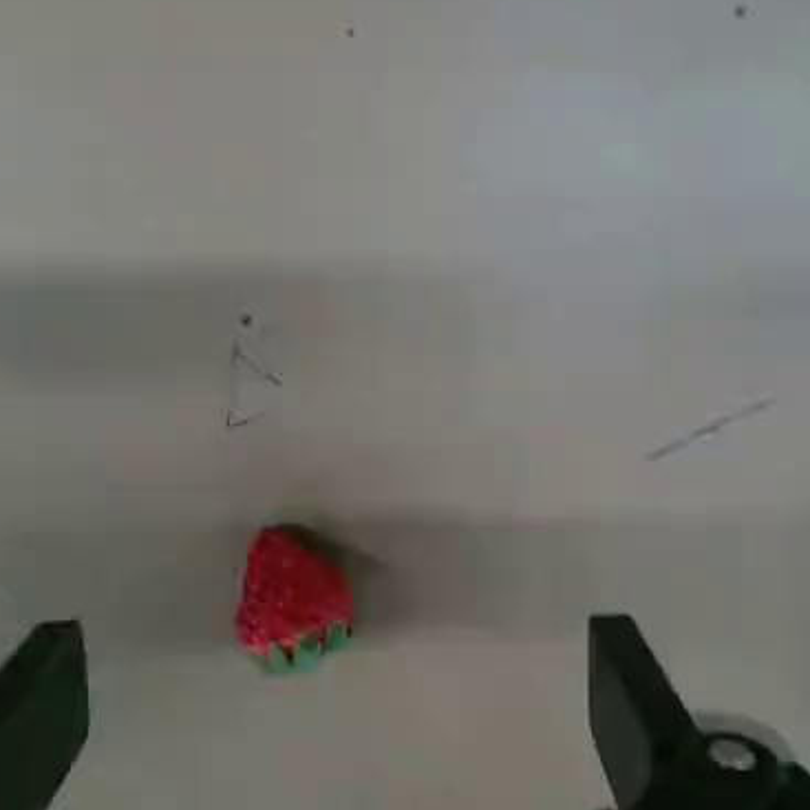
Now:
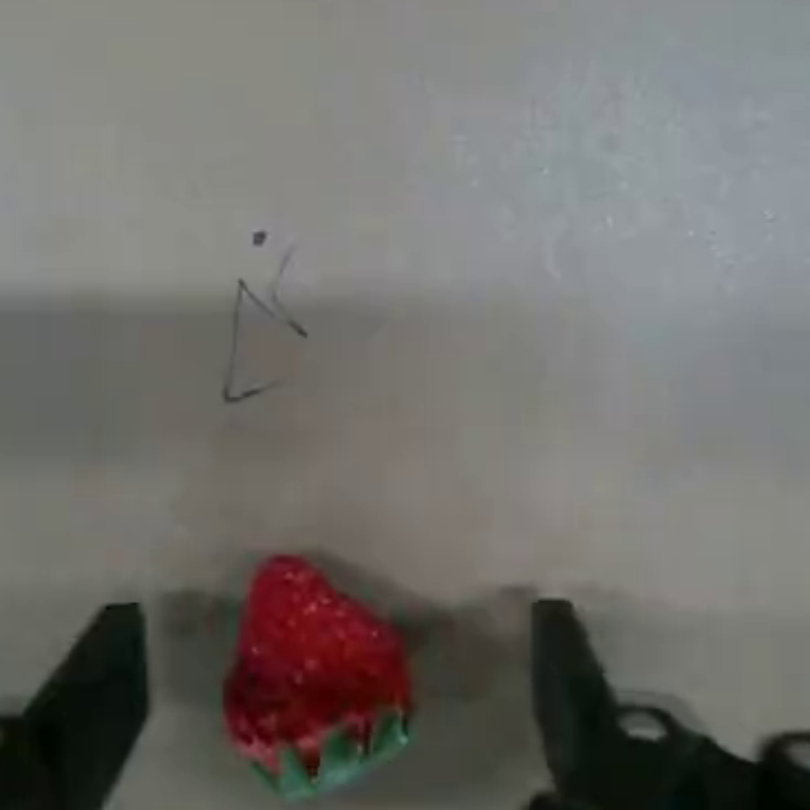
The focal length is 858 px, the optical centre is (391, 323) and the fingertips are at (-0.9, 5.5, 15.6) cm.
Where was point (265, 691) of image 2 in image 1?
[259, 612]
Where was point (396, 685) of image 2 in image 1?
[343, 608]
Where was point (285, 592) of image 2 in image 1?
[272, 552]
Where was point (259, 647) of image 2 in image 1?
[255, 586]
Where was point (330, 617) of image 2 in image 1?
[302, 569]
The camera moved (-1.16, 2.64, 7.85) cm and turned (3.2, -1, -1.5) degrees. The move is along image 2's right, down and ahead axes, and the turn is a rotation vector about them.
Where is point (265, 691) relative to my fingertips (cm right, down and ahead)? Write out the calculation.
Same point in image 1: (259, 612)
Lens distortion: small
With the camera's turn undone = (259, 612) rotated by (-3.2, 1, 1.5) degrees = (263, 662)
Shift in y = 662 - 691 = -29 px
Pixels from centre = 662 - 323 = 339 px
Depth = (focal length · move down - pixels from centre · move ahead) / shift = (858 · 2.64 - 339 · 7.85) / (-29) = (2265.12 - 2661.15) / (-29) = -396.03 / (-29) = 13.7 cm
Right of the camera = (x - centre x) · depth / focal length = (265 - 391) · 13.7 / 858 = -2.0 cm
Down from the camera = (y - centre y) · depth / focal length = (691 - 323) · 13.7 / 858 = 5.9 cm
Offset = (right, down, depth) - fingertips = (-2.0, 5.9, 13.7) - (-0.9, 5.5, 15.6) = (-1.1, 0.4, -1.9) cm
Between the fingers? yes
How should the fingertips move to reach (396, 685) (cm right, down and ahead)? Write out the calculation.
Same point in image 1: (343, 608)
Lens distortion: small
With the camera's turn undone = (343, 608) rotated by (-3.2, 1, 1.5) degrees = (349, 661)
Shift in x = 349 - 396 = -47 px
Pixels from centre = 349 - 391 = -42 px
Depth = (focal length · move right - pixels from centre · move ahead) / shift = (858 · (-1.16) - (-42) · 7.85) / (-47) = (-995.28 - (-329.7)) / (-47) = -665.58 / (-47) = 14.2 cm
Right of the camera = (x - centre x) · depth / focal length = (396 - 391) · 14.2 / 858 = 0.1 cm
Down from the camera = (y - centre y) · depth / focal length = (685 - 323) · 14.2 / 858 = 6.0 cm
Offset = (right, down, depth) - fingertips = (0.1, 6.0, 14.2) - (-0.9, 5.5, 15.6) = (1.0, 0.5, -1.4) cm
Between the fingers? yes
